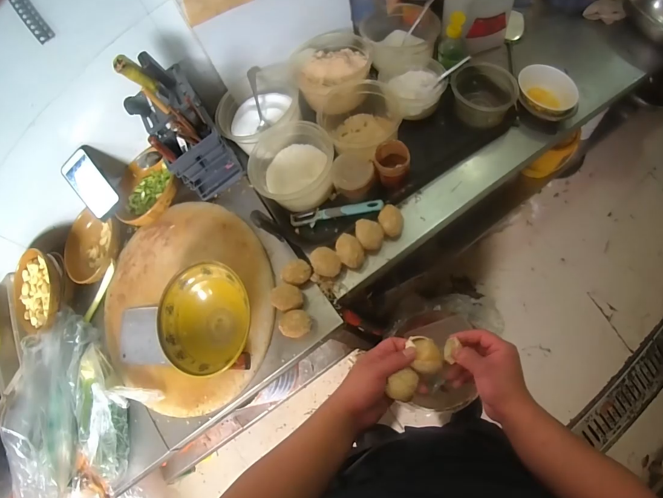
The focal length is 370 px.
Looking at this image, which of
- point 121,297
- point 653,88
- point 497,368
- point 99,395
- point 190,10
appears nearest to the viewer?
point 497,368

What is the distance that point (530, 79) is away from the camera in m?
0.686

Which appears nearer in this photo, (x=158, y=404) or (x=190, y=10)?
(x=190, y=10)

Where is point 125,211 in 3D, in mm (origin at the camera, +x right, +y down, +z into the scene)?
(-486, -90, 772)

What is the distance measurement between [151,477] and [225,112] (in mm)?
1032

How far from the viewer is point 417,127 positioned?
2.424 feet

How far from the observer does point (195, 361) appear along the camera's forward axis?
604mm

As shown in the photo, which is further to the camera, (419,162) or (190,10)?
(419,162)

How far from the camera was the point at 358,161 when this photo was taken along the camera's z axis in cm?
63.9

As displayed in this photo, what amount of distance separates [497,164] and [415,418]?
1.006 meters

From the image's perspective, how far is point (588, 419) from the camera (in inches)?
44.27

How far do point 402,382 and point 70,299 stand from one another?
0.811m

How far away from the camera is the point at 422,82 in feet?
2.357

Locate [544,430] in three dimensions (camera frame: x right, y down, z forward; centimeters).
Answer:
(23.5, 20.9, 33.6)

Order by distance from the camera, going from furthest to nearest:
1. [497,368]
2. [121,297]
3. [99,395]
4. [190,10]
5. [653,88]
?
[653,88] > [121,297] > [99,395] > [190,10] > [497,368]

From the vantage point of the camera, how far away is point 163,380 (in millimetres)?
665

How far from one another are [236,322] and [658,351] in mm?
1698

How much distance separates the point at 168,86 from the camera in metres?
0.625

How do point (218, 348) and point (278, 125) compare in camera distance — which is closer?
point (218, 348)

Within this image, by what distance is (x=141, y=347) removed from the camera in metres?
0.686

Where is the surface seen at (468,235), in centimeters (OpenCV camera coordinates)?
(42.1, -4.4, 109.7)

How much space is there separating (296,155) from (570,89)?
2.040ft

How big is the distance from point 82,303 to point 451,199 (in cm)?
90.3
